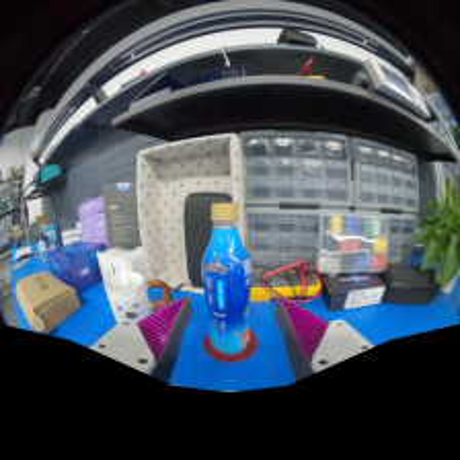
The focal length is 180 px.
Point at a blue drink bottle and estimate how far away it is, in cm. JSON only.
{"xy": [226, 276], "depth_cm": 19.0}
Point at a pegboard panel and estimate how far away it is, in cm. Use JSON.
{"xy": [118, 167], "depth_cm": 73.4}
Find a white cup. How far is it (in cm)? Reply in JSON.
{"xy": [128, 294], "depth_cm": 23.8}
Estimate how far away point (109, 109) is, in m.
0.527
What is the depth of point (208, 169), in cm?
42.3
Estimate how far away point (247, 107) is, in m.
0.360
